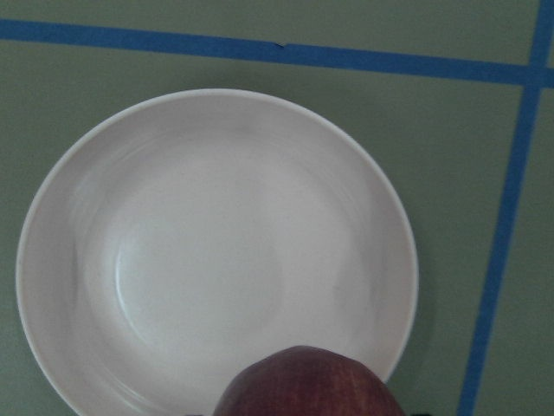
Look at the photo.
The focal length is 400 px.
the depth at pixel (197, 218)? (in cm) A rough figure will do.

Around 22 centimetres.

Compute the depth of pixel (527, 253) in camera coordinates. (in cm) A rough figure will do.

22 centimetres from the camera.

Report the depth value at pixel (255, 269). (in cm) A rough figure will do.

About 22 centimetres.

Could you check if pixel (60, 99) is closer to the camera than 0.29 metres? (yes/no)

yes

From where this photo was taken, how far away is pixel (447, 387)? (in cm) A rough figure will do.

24 centimetres.

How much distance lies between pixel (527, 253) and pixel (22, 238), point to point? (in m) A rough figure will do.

Straight line: 0.26 metres.

